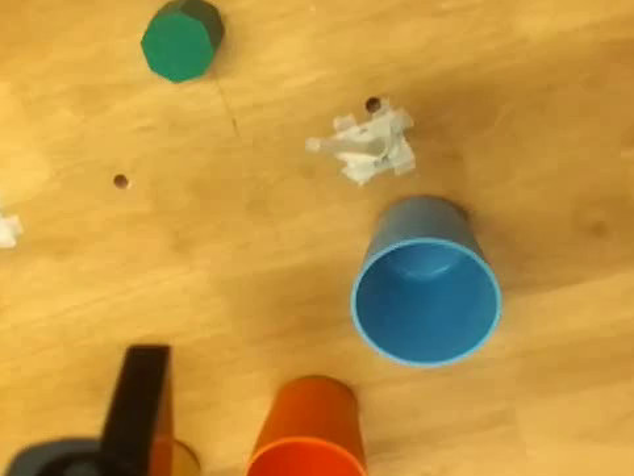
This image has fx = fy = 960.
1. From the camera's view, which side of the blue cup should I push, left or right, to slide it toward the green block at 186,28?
Right.
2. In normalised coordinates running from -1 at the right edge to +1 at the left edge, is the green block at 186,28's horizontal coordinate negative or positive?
Positive.
